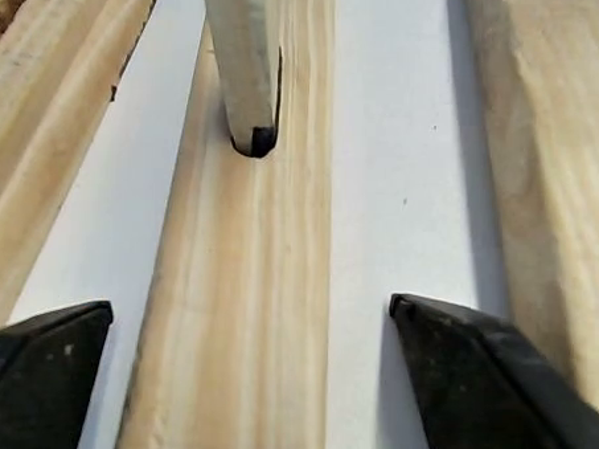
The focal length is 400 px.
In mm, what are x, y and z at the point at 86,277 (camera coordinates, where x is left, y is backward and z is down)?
(60, -108, 15)

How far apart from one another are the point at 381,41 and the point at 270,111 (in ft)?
0.260

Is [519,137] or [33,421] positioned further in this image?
[519,137]

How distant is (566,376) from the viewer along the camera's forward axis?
0.076 m

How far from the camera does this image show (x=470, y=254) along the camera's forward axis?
0.360 feet

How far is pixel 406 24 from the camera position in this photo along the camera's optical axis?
158mm

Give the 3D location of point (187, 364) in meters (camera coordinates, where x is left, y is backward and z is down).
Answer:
(0.023, -0.078, 0.029)

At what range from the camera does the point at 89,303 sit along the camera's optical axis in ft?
0.285

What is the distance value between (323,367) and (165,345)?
3.3 centimetres

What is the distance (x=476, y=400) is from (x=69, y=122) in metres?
0.132

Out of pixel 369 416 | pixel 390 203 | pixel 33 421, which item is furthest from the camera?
pixel 390 203

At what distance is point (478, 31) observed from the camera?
145 millimetres

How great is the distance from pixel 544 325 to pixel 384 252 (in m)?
0.039

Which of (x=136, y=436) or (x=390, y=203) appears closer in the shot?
(x=136, y=436)

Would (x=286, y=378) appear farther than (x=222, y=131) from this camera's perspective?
No

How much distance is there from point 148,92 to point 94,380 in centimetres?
10.5

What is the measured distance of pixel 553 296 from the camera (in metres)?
0.085

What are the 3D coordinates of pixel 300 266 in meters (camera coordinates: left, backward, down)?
(0.000, -0.090, 0.010)

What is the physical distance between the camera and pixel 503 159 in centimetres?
11.7

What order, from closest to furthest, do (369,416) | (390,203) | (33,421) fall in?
(33,421) → (369,416) → (390,203)

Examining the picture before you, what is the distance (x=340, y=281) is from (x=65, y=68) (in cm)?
10.7

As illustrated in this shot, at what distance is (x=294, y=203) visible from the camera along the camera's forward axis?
9.9cm

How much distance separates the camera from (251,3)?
0.068 metres
